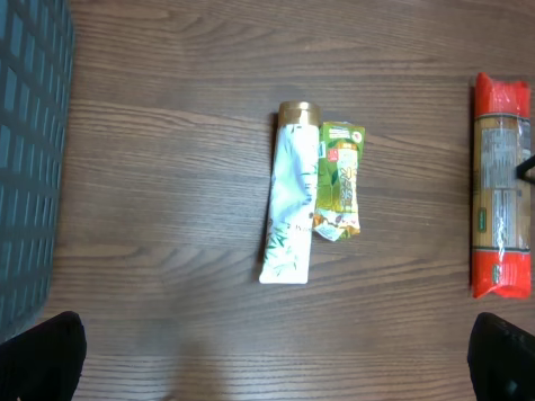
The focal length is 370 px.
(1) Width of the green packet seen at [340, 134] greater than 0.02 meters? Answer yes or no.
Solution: yes
